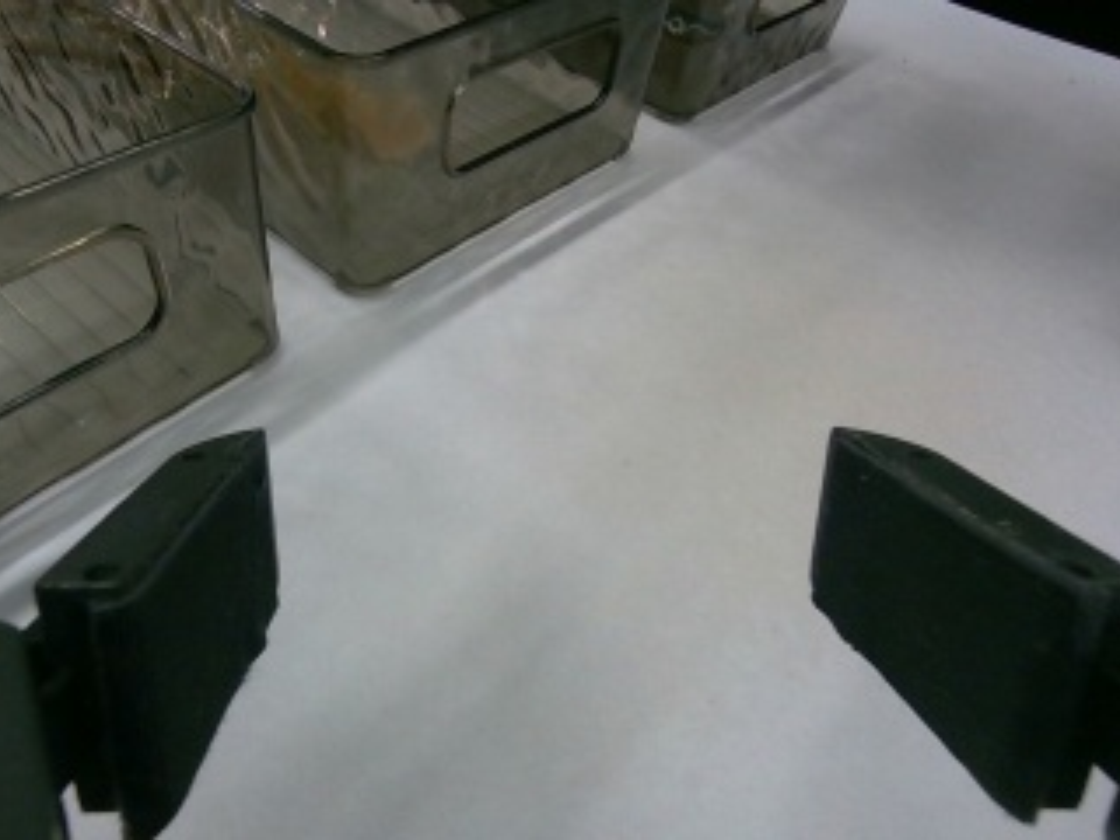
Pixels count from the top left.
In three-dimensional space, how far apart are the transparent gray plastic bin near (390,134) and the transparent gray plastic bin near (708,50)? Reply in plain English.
They're about 0.179 meters apart.

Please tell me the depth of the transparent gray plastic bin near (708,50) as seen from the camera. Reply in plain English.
Its depth is about 0.315 meters.

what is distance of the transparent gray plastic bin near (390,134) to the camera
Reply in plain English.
0.205 meters or so.

